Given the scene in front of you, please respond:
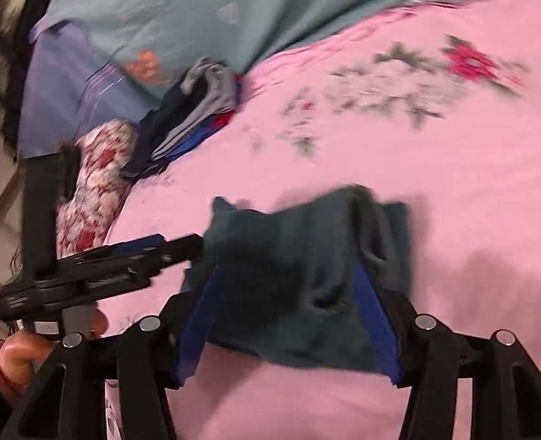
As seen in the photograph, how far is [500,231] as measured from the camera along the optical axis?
0.535 ft

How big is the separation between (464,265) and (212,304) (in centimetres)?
17.4

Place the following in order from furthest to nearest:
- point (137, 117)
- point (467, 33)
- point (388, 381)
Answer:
point (137, 117), point (467, 33), point (388, 381)

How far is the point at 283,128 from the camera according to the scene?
43.0 cm

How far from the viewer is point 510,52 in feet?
0.748

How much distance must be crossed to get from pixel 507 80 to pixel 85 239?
0.981 meters

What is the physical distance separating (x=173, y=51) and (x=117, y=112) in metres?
0.378

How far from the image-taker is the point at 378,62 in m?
0.362

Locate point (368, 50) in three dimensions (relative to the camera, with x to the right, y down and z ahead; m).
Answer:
(0.159, -0.277, 0.391)

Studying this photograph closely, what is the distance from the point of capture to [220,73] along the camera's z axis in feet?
1.797

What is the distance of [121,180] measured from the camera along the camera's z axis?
82.4cm

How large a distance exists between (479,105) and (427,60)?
0.121 metres

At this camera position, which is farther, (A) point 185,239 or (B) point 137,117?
(B) point 137,117

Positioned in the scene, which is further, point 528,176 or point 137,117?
point 137,117

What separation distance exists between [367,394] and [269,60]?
0.604 meters

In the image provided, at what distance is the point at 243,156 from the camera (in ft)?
1.536

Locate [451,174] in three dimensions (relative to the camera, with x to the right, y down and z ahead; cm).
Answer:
(16.0, -3.8, 21.5)

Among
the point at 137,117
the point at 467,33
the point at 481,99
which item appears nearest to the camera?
the point at 481,99

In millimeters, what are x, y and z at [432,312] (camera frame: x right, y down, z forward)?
(110, 66, 167)

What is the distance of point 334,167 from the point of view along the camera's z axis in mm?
316

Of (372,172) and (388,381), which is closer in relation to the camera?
(388,381)

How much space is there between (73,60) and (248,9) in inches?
26.30

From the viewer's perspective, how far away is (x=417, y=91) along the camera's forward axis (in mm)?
288
